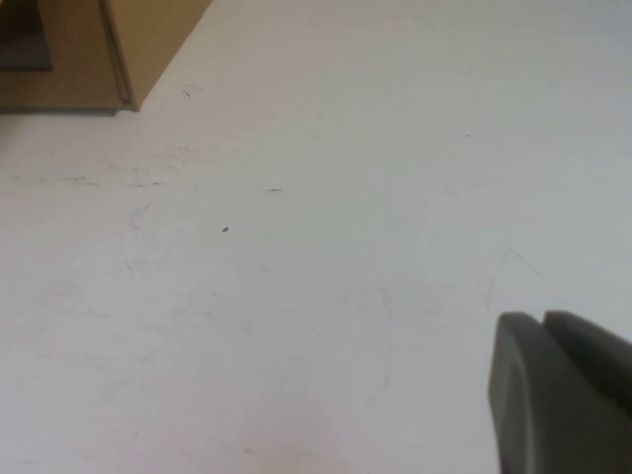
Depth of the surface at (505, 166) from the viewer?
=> 39cm
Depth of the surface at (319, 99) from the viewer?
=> 47cm
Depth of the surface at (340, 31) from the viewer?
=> 58cm
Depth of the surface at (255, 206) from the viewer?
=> 37cm
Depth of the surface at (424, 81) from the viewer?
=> 49cm
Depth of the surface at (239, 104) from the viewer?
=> 47cm
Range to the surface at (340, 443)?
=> 24cm
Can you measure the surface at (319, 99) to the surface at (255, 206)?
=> 15cm
